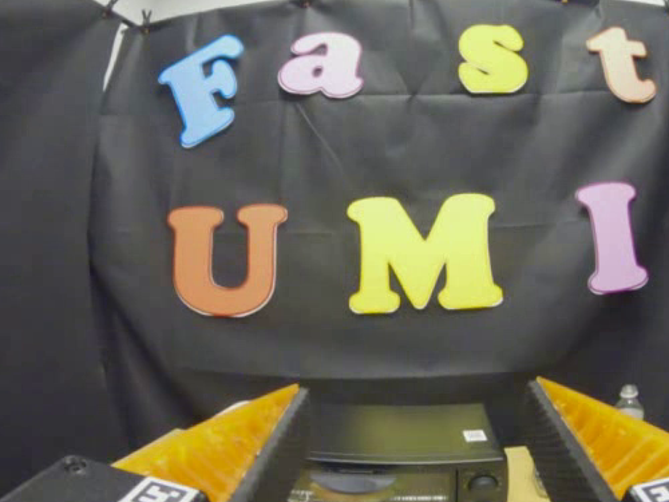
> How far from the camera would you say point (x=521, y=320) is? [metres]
Roughly 0.912 m.
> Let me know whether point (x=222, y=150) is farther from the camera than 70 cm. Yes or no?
yes
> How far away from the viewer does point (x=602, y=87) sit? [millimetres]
It's roughly 949 mm from the lens.
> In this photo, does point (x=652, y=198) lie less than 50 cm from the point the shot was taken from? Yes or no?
no
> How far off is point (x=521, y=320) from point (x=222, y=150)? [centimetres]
That's roughly 89.6 cm.
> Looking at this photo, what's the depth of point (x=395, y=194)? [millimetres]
Its depth is about 1034 mm.
